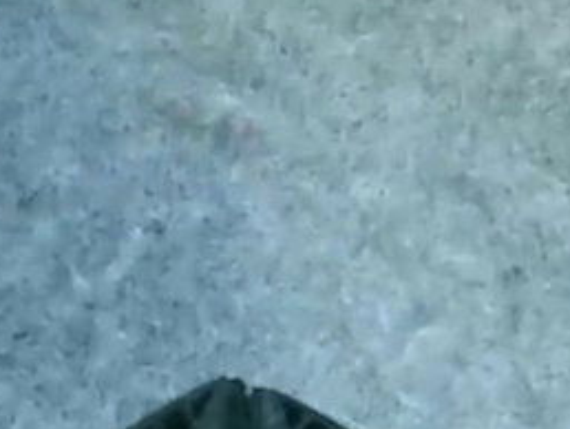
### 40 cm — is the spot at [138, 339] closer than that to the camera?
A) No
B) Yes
B

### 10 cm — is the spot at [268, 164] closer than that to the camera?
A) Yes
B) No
B

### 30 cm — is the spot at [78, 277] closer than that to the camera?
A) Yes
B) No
A

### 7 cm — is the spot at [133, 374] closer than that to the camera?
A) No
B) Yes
A

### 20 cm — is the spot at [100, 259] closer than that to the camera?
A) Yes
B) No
A

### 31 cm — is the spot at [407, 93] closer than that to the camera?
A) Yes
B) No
A

